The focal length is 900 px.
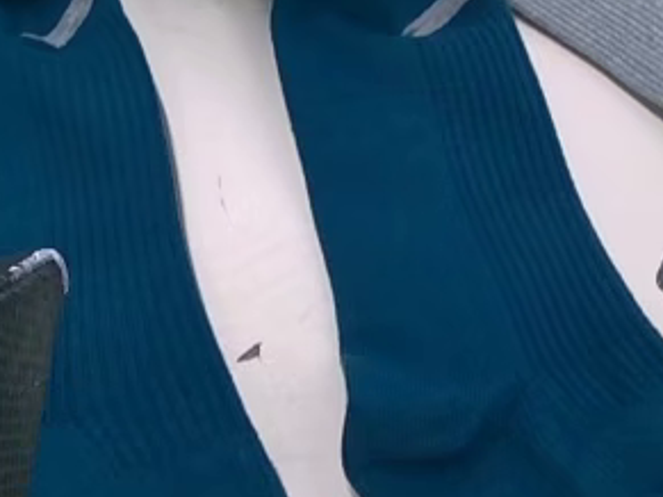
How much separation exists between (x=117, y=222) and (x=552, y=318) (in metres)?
0.118

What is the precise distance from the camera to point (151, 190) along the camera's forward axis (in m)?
0.241

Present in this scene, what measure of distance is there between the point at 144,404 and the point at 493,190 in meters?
0.117

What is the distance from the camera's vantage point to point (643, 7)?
1.015ft

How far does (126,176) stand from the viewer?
9.58 inches

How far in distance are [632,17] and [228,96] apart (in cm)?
14.5

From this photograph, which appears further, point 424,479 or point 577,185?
point 577,185

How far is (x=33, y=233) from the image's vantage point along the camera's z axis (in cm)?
23.2

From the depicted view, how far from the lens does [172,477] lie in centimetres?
20.2

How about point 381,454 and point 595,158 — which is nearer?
point 381,454

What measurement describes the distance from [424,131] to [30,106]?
11.7 cm

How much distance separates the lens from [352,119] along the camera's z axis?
269 millimetres

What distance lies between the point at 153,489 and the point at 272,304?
0.192 feet

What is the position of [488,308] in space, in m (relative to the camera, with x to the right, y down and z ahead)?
(0.041, 0.016, 0.238)

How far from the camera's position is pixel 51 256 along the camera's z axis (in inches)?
3.99

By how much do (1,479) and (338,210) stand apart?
175 millimetres

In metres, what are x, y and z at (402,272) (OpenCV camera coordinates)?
(0.019, 0.006, 0.242)

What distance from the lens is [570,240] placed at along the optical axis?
25.1cm

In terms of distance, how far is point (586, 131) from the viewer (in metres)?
0.284

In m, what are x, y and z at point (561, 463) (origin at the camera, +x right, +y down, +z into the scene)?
(0.055, 0.051, 0.219)
